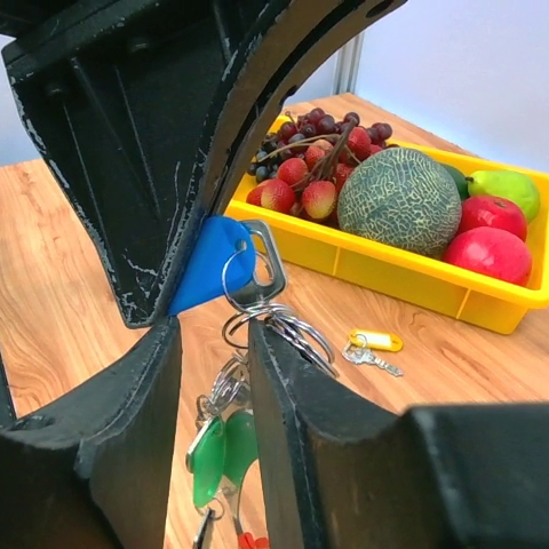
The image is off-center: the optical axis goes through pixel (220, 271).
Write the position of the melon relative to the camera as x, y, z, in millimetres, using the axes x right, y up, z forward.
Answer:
164, 60, 452
